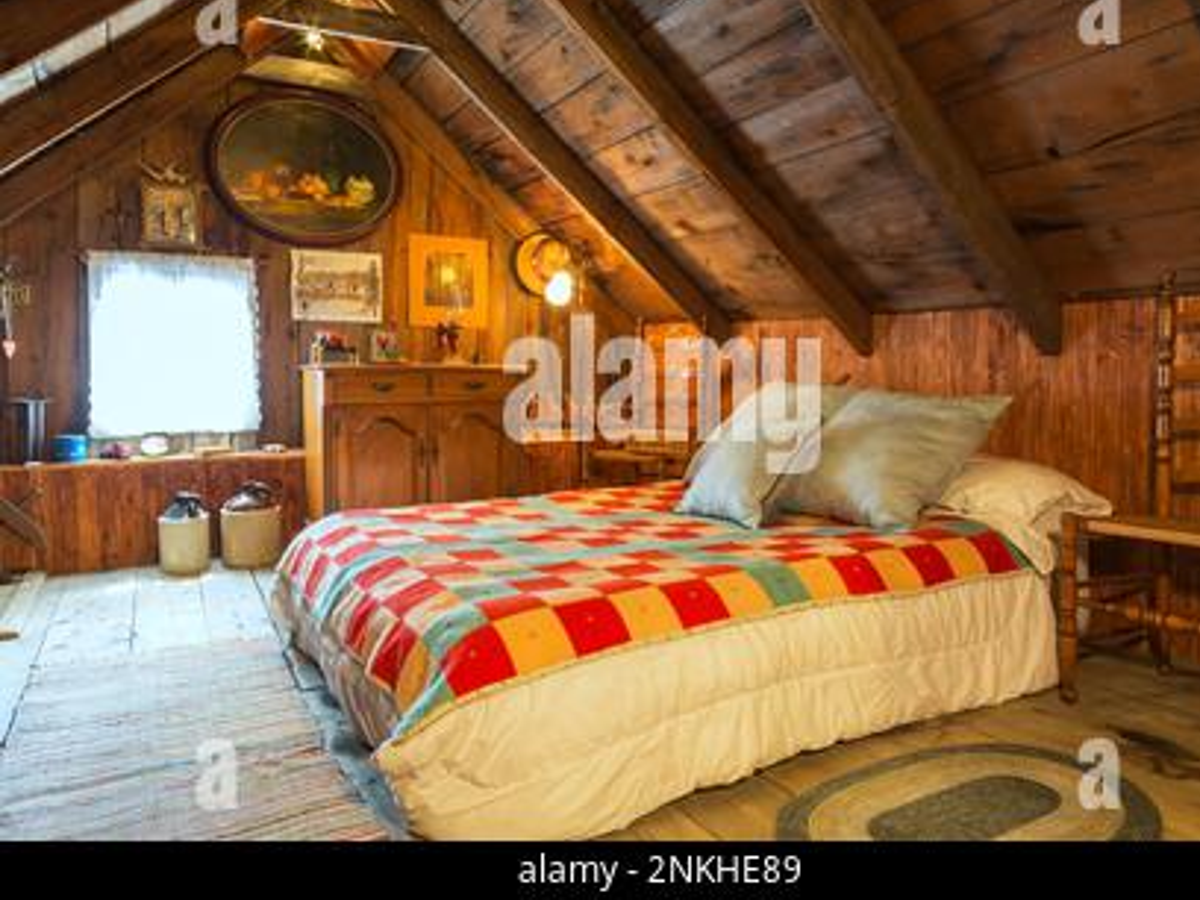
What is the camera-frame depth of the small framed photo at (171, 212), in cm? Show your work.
Opposite edges: (170, 184), (170, 249)
Actual size across the view ≈ 30.9 cm
Size in pixels = 249 − 184 = 65 px
Focal length ≈ 860 px
Distance from the camera = focal length × actual size / size in pixels = 860 × 30.9 / 65 = 408.8 cm
